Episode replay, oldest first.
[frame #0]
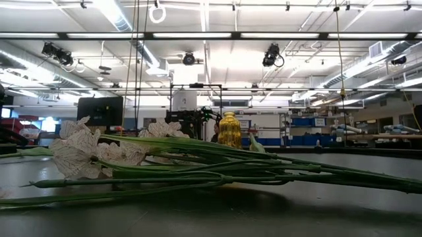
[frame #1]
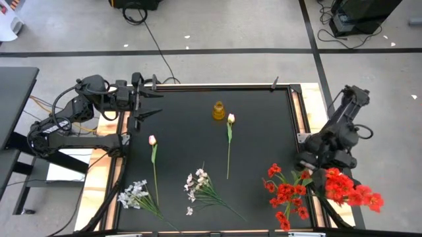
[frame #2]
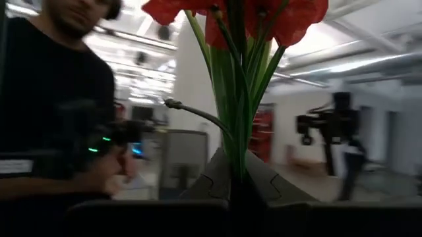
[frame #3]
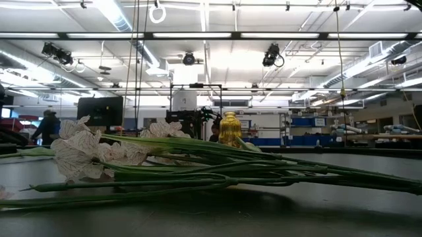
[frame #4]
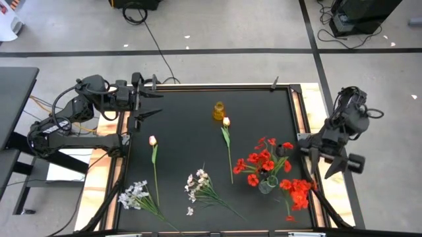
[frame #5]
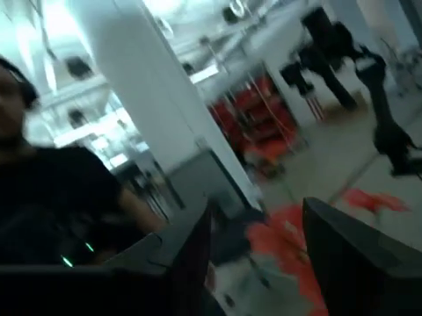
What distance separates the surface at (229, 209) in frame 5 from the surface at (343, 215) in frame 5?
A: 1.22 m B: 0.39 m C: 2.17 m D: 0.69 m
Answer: C
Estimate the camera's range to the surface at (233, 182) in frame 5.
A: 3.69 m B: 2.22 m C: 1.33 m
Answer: B
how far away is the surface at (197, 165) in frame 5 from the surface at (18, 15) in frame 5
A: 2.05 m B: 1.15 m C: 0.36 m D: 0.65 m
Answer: A
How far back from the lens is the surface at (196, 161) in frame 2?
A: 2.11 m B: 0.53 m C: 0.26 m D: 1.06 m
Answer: A
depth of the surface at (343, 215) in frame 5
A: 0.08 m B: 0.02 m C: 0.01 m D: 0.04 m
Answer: A
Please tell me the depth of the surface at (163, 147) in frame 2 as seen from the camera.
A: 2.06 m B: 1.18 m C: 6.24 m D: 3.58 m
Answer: A
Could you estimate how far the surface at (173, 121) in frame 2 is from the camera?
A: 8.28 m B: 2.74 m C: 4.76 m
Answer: B
